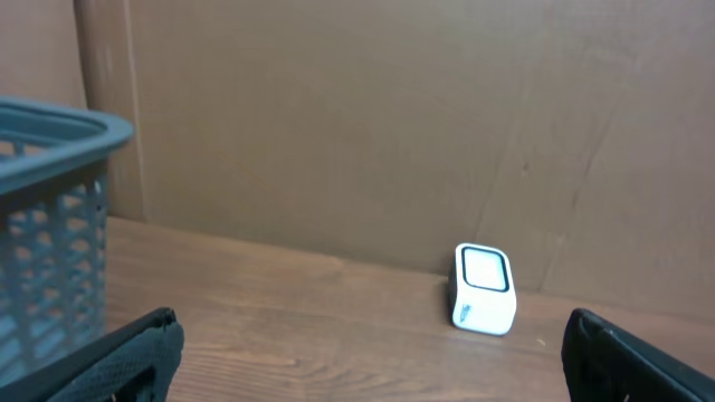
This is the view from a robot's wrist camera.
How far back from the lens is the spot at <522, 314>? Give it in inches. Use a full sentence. The spot at <522, 314> appears at a camera distance of 24.0 in.
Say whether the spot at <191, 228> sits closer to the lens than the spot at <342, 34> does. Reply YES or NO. NO
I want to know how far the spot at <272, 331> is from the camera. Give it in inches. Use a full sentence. From the lens, the spot at <272, 331> is about 19.4 in away.
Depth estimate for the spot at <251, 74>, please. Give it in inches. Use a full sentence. Relative to the camera, the spot at <251, 74> sits at a depth of 23.1 in.
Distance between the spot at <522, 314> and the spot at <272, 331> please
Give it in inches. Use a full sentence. The distance from the spot at <522, 314> to the spot at <272, 331> is 16.2 in.
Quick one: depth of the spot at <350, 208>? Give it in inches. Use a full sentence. The camera sees the spot at <350, 208> at a depth of 25.9 in.
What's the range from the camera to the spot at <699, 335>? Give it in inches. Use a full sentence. The spot at <699, 335> lies at roughly 25.0 in from the camera.
